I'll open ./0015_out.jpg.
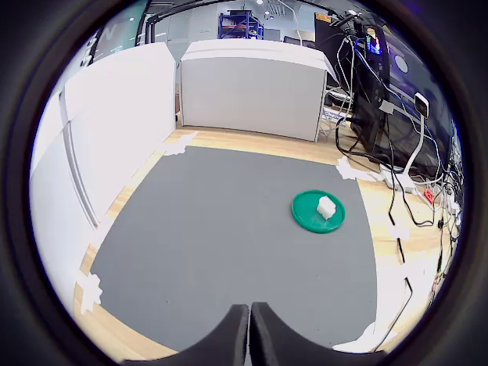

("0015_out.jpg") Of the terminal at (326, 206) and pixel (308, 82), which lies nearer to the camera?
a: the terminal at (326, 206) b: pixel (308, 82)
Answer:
a
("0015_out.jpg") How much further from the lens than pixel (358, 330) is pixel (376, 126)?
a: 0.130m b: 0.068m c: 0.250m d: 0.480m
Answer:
c
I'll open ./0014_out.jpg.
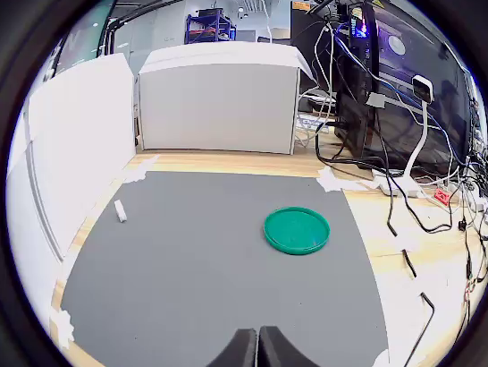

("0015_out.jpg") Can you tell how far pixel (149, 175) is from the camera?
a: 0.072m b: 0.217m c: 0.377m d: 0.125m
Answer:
c
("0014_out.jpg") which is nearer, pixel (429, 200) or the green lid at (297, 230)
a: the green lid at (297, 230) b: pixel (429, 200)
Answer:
a
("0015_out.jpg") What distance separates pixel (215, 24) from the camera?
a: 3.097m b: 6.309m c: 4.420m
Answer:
a
